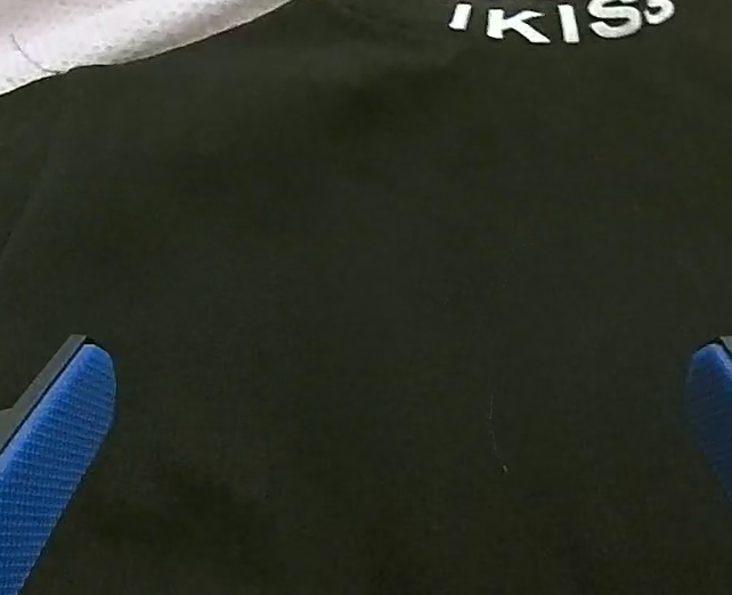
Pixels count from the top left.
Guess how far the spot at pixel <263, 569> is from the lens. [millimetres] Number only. 163
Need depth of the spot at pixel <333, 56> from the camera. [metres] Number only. 0.236
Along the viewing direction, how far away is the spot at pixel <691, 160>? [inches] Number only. 8.3
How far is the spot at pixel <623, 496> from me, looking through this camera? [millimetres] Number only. 164
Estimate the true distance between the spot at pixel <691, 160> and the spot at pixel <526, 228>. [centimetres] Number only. 6.4
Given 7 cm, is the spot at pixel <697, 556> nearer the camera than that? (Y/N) N
